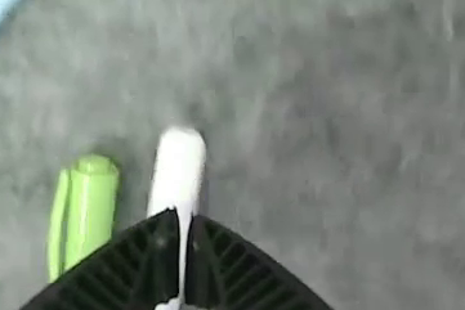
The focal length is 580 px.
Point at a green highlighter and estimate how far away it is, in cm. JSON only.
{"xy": [81, 216], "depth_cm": 14.6}
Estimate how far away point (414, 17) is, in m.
0.144
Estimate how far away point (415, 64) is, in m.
0.147
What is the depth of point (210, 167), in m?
0.153
